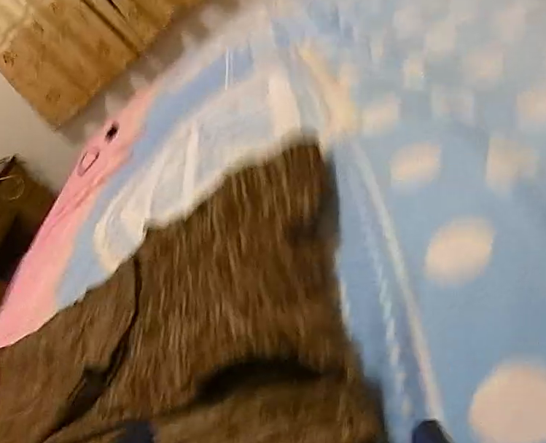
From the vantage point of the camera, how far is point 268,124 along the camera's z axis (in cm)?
39.6

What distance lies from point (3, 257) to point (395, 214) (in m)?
2.246

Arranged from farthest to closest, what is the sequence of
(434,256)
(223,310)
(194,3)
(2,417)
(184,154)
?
(194,3), (184,154), (2,417), (223,310), (434,256)

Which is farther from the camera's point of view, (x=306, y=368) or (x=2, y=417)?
(x=2, y=417)

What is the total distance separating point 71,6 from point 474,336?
2259mm

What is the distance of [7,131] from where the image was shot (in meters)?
2.163

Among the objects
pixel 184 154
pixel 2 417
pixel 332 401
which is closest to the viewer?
pixel 332 401

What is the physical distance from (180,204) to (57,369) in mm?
182

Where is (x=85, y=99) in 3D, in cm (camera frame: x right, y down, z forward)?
(-94.1, -66.1, 208.8)

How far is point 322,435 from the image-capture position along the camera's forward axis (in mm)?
140

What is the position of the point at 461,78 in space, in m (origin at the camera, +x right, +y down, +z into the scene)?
(0.117, -0.095, 0.254)

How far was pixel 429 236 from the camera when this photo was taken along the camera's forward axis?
0.183 meters

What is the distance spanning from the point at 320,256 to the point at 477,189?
3.26 inches

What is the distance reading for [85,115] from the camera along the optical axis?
2200 mm

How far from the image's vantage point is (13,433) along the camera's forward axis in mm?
314

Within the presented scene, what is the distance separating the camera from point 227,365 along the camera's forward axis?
0.193 meters

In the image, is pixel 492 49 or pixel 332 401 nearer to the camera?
pixel 332 401

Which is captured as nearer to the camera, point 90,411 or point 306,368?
point 306,368

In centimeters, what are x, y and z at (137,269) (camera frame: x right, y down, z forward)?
(-10.5, 3.5, 33.4)

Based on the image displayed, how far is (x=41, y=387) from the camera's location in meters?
0.332

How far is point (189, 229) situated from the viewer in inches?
12.21

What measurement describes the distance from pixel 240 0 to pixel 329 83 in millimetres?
1876
